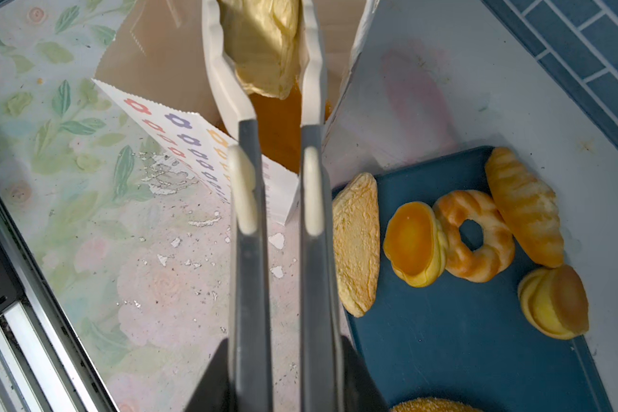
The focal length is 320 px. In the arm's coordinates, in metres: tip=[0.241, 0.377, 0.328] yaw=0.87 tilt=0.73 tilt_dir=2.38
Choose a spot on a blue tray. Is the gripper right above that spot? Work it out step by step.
Blue tray: at (445, 339)
Spot straight below the gripper: (276, 353)
Offset right in the image ≈ 0.218 m
Offset up in the image ≈ -0.062 m, after correcting for the viewing angle (in raw pixels, the point is above the landing spot)
Image right, in the arm's axes = (cos(yaw), sin(yaw)) = (cos(0.87), sin(0.87)) = (0.645, 0.764)
Image up, in the arm's axes = (-sin(yaw), cos(yaw)) = (-0.764, 0.645)
Move = offset right × image right + offset up × image up = 0.218 × (0.645, 0.764) + (-0.062) × (-0.764, 0.645) = (0.188, 0.127) m
Goal = tip + move = (0.241, 0.377) + (0.188, 0.127) = (0.429, 0.504) m
Length of the move = √(0.188² + 0.127²) = 0.227 m
Lined up (within 0.02 m)? 0.227 ≥ 0.02, so no
